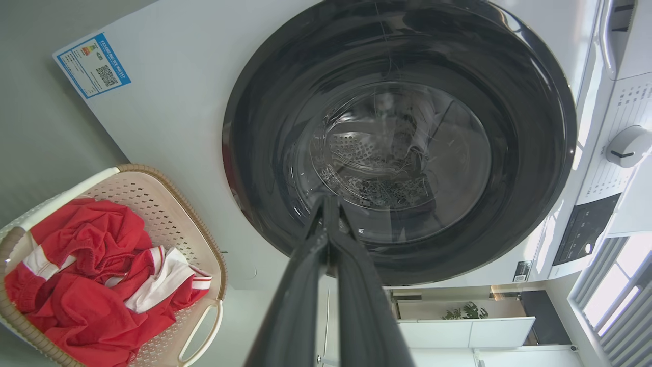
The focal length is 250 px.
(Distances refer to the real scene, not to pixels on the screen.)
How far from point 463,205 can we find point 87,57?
611mm

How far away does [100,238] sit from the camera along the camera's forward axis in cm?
35.8

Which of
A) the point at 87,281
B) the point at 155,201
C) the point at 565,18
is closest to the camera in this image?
the point at 565,18

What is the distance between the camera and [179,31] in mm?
305

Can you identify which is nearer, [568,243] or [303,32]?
[303,32]

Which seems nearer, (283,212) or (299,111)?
(299,111)

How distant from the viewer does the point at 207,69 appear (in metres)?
0.327

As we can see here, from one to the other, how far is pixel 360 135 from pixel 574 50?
0.272m

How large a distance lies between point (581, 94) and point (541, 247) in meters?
0.281

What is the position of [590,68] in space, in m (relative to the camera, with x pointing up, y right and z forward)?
(0.148, 0.311, 0.271)

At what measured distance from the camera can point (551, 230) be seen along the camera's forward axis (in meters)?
0.416

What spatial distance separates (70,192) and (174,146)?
17.1 centimetres

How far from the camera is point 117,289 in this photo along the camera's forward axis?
0.369 meters

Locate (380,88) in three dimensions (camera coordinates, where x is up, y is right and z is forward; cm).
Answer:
(14.1, 7.3, 32.8)

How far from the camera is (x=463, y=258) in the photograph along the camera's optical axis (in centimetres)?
44.2

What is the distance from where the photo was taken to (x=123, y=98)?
0.369 m

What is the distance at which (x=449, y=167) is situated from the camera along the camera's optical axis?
39.2cm

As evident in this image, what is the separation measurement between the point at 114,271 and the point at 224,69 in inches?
14.01

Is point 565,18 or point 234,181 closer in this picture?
point 565,18

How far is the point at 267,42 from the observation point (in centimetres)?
28.3

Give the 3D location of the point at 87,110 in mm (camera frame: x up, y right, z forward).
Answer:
(144, -406, 408)

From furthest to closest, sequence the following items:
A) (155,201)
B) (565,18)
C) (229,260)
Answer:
(229,260)
(155,201)
(565,18)

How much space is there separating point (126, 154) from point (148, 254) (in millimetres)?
183
